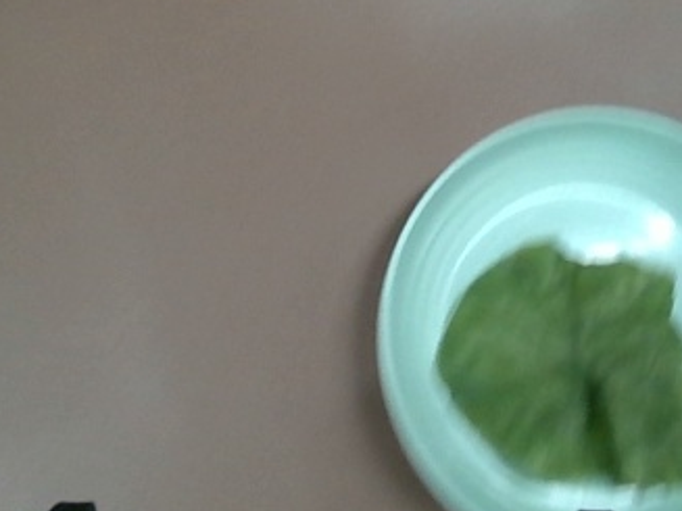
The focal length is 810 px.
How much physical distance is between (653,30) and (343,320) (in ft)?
0.69

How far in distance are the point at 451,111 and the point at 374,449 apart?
0.16 m

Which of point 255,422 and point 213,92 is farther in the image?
point 213,92

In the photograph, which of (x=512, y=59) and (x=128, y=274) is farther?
(x=512, y=59)

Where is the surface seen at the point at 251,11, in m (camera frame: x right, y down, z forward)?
(-0.042, -0.116, 0.386)

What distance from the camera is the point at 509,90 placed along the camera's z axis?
1.258 ft

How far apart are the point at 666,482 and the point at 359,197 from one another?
0.18 m

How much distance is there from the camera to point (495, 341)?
35.2 centimetres

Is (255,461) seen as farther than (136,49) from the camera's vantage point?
No

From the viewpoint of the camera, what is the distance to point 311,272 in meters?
0.36

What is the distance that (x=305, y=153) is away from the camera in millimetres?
374

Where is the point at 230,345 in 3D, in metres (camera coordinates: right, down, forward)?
(-0.048, 0.039, 0.358)

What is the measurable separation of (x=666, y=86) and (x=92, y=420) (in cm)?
30.9

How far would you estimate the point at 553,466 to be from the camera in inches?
13.66

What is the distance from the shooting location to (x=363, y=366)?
35.9 cm

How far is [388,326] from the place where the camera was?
338 millimetres

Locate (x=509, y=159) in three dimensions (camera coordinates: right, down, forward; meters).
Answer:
(0.077, -0.043, 0.361)

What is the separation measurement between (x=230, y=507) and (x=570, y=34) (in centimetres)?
27.2

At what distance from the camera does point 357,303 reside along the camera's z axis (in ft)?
1.19

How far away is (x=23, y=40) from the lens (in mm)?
380

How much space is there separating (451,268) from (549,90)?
0.10 meters
